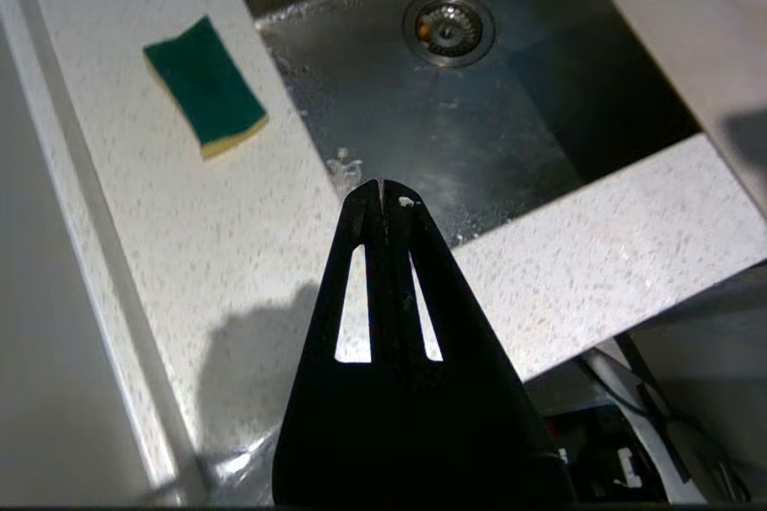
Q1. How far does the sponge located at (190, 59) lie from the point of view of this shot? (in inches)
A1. Depth: 16 in.

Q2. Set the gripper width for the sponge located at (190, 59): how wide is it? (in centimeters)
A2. That'd be about 5 cm.

